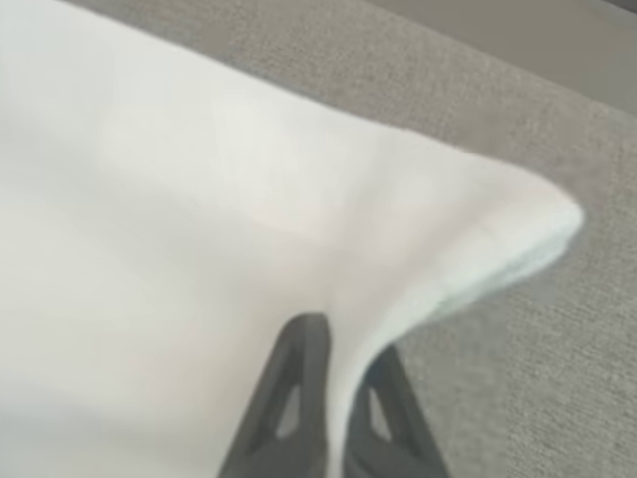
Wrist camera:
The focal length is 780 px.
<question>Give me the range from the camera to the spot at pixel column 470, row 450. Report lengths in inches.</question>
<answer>Roughly 7.2 in from the viewpoint.</answer>
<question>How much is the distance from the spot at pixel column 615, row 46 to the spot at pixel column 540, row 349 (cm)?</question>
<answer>~51.2 cm</answer>
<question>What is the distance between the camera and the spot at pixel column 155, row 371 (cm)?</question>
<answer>The camera is 15.7 cm from the spot at pixel column 155, row 371.</answer>
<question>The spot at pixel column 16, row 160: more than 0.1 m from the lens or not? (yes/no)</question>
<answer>Yes.</answer>
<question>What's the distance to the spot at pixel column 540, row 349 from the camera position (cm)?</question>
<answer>Roughly 19.4 cm from the viewpoint.</answer>
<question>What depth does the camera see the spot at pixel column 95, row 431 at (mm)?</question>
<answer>155 mm.</answer>
